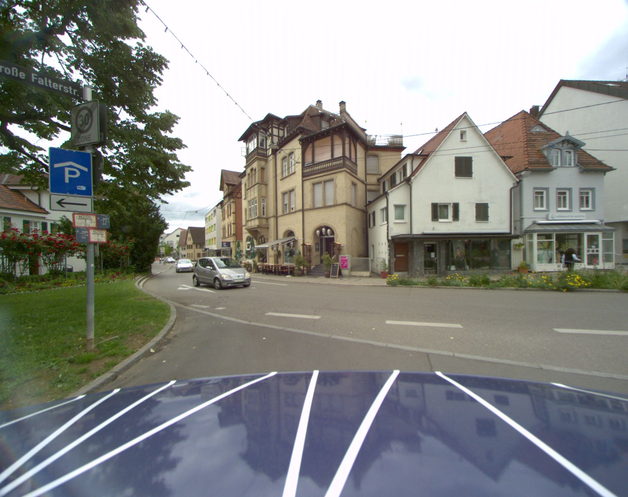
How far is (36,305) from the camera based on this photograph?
725 centimetres

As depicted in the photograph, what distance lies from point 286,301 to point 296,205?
12830 millimetres

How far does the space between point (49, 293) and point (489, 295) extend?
17181mm

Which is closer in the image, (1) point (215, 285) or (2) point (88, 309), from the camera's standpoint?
(2) point (88, 309)

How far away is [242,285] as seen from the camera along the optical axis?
11569 mm

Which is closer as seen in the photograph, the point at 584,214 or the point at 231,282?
the point at 231,282

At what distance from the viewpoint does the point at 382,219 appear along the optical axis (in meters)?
16.7

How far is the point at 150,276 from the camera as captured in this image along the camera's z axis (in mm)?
20370

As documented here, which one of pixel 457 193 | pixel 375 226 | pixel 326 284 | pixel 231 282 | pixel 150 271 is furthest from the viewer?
pixel 150 271

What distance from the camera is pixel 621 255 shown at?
1686 cm

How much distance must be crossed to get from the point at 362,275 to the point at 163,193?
12.2 meters

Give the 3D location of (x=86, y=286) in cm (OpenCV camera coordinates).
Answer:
(-1072, 181, 1134)

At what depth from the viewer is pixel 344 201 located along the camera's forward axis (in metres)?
17.1

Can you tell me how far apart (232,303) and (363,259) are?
546 inches

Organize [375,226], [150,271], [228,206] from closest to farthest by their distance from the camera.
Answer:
[375,226], [150,271], [228,206]

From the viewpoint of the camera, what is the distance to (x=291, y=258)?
2103cm

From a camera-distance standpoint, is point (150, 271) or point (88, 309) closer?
point (88, 309)

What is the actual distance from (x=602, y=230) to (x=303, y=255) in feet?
63.2

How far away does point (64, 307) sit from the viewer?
6729 millimetres

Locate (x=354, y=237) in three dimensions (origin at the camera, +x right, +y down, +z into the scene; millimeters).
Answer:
(3203, -860, 18726)

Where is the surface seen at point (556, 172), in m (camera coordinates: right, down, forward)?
(15.58, -4.86, 15.16)

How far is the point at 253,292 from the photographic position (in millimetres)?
10918

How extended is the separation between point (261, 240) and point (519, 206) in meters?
21.7
